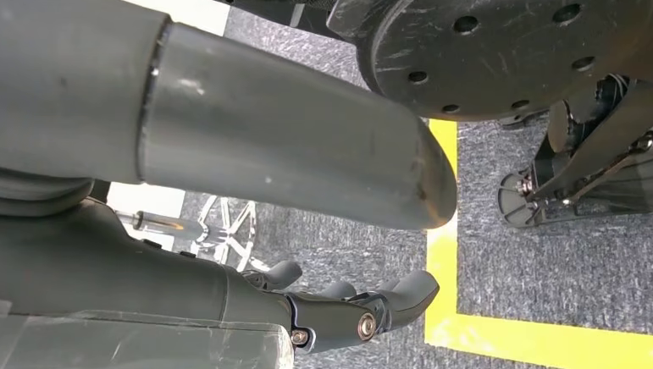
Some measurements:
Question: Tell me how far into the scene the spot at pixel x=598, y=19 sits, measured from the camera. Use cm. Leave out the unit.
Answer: 13

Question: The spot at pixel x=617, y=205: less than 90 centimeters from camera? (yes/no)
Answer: yes

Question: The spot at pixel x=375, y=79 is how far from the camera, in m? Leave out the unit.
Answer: 0.17

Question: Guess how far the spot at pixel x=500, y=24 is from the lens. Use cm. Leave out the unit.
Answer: 13

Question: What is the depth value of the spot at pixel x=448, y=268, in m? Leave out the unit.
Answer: 0.70

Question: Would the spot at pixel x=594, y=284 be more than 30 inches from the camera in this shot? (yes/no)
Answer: no

